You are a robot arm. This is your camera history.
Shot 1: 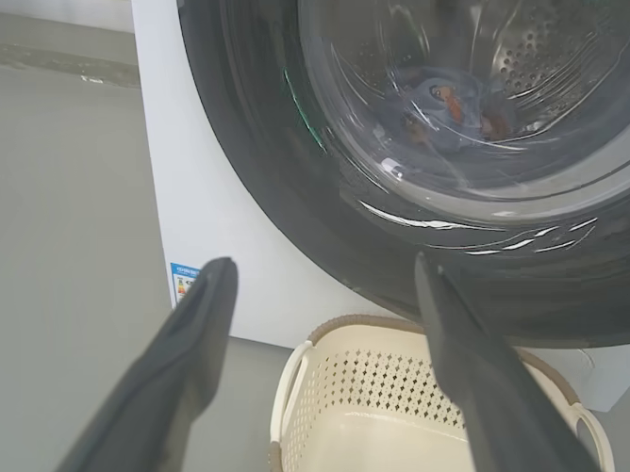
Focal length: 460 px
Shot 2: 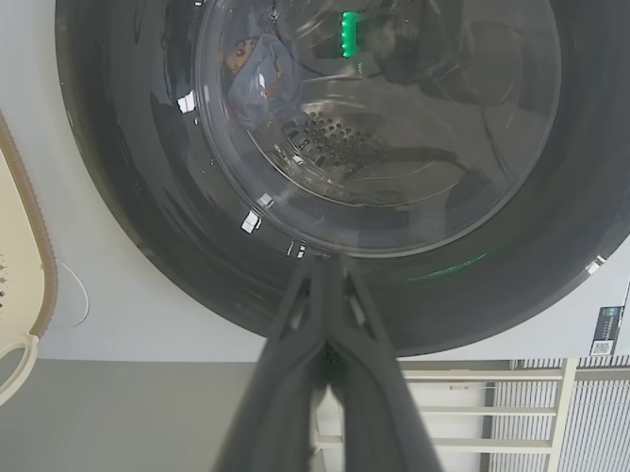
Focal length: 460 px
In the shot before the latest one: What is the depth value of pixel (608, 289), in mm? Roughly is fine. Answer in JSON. {"answer_mm": 401}
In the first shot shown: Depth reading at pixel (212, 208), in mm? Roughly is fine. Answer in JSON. {"answer_mm": 517}
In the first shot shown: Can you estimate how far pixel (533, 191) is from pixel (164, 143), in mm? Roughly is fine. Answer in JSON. {"answer_mm": 369}
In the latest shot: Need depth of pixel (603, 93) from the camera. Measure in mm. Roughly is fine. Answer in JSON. {"answer_mm": 328}
